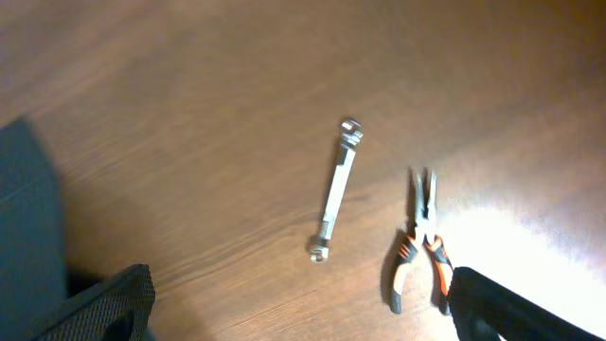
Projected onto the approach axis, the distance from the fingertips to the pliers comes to 22.1 cm.
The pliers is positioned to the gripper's right.
